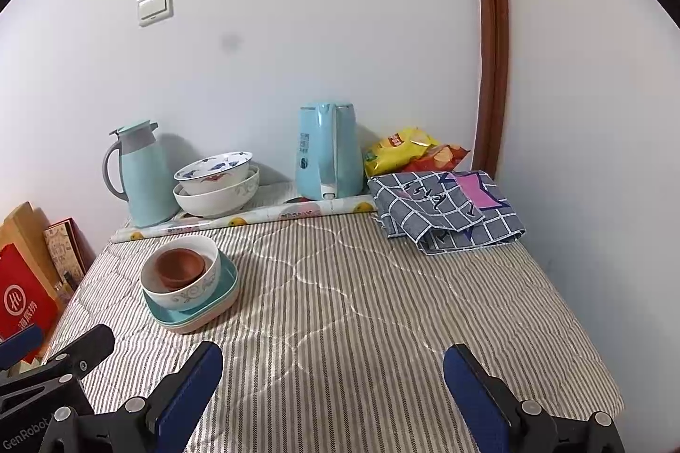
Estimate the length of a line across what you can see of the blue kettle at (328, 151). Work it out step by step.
Real size ≈ 12.5 cm
Edge pixels: (298, 151), (360, 151)
Size in the image = 360 - 298 = 62 px
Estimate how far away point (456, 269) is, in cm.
43.1
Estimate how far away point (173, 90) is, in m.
0.520
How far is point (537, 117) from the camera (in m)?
0.464
